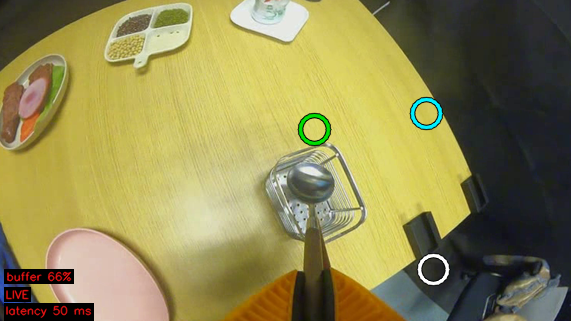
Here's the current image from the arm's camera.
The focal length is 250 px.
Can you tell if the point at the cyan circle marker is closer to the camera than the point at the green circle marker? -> no
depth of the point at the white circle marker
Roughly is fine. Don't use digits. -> one hundred twenty-seven centimetres
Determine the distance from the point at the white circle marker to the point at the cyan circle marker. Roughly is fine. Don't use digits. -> one hundred forty centimetres
